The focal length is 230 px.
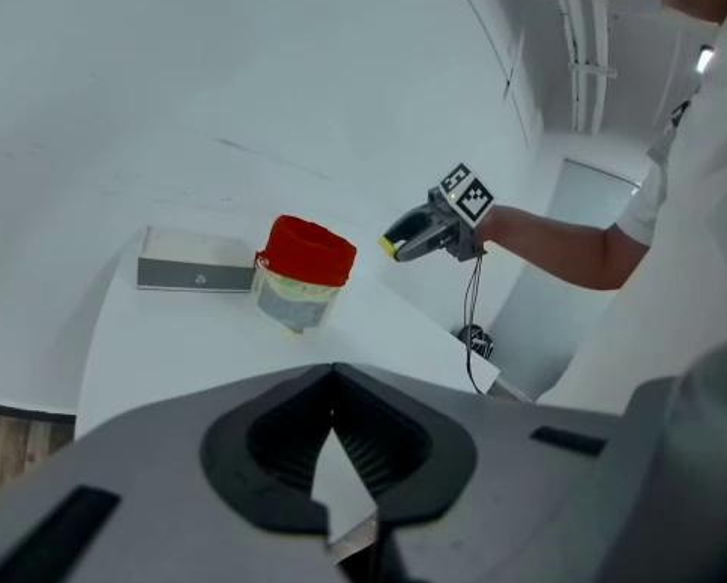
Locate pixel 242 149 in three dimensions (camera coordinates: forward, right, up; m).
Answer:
(0.398, -0.266, 0.316)

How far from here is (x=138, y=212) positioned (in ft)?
1.045

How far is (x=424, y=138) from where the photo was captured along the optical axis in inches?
29.00

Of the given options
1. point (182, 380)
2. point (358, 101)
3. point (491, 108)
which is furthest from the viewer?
point (491, 108)

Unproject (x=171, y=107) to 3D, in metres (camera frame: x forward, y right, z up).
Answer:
(0.255, -0.366, 0.352)

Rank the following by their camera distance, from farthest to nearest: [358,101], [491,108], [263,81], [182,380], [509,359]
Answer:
[509,359]
[491,108]
[358,101]
[263,81]
[182,380]

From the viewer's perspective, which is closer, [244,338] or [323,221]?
[244,338]

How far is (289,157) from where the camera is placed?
47.8 cm

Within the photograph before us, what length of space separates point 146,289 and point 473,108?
1.384 metres

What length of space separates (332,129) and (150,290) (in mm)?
576

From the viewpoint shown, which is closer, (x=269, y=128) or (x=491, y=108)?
(x=269, y=128)

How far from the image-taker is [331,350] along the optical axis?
0.439 meters

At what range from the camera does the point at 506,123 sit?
1.112 meters

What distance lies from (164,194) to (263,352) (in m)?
0.394

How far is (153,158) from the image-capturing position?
286mm

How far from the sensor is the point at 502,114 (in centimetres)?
103.2

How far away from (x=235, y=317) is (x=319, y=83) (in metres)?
0.586

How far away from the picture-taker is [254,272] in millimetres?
432

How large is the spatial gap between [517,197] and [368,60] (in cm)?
194.2

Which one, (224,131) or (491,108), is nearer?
(224,131)

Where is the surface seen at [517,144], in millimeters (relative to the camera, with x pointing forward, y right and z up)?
(1353, 1205, 1041)

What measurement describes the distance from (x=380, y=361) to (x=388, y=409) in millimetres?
414

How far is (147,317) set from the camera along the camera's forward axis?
0.870 ft
